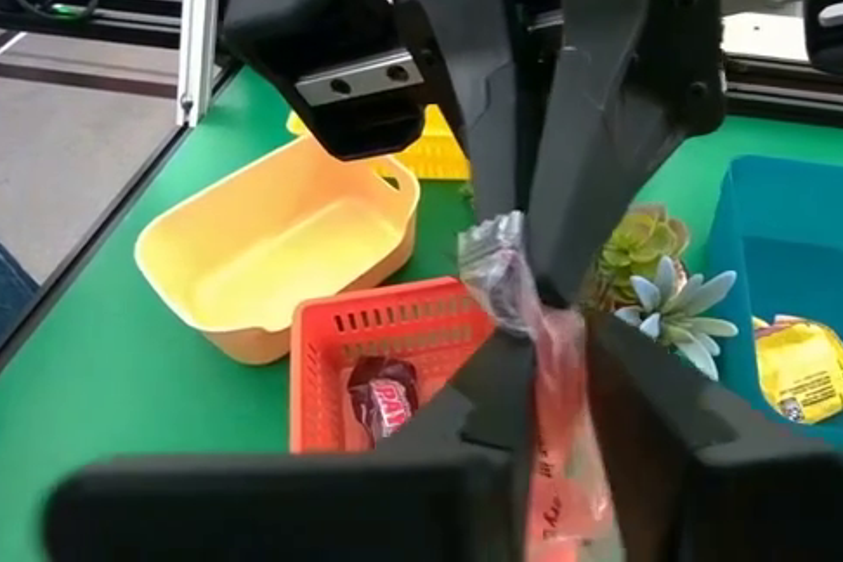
Input: If the gripper drifted off the dark brown candy bar and ended up over the yellow packet at <816, 385>, which way did it drift, left or right?
Output: right
Input: Suppose the robot is aiming for the yellow packet at <816, 385> but is positioned above the dark brown candy bar by mistake. To fix this, should it move left or right?
Output: right
